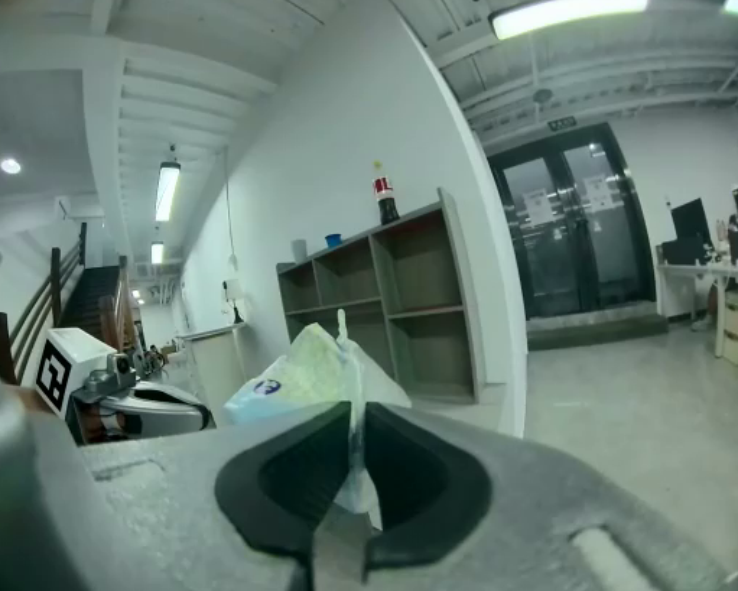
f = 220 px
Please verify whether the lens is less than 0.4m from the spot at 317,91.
no
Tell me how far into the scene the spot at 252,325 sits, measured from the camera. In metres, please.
1.683m, roughly.
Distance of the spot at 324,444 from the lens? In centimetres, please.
I'd say 8.0cm.
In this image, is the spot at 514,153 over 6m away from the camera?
no
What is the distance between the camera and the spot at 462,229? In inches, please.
25.0in or so.
